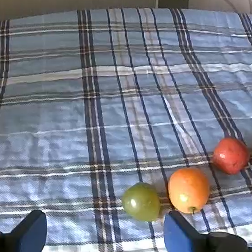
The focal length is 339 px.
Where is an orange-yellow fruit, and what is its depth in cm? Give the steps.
Location: (188, 189)
Edge pixels: (188, 167), (188, 213)
Apparent size = 213 - 167 = 46 px
True size ≈ 3.4 cm
Depth = focal length × true size / apparent size = 339 × 3.4 / 46 = 25.1 cm
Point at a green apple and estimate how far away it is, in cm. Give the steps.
Location: (141, 201)
Edge pixels: (133, 186), (151, 221)
Apparent size = √((151 - 133)² + (221 - 186)²) = 39 px
True size ≈ 2.9 cm
Depth = focal length × true size / apparent size = 339 × 2.9 / 39 = 25.2 cm
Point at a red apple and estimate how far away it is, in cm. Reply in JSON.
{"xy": [231, 155], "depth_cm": 25.7}
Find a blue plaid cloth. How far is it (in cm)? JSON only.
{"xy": [16, 127], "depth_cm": 32.3}
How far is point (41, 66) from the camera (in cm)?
39.4
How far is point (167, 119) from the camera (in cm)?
32.3
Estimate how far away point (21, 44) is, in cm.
40.6
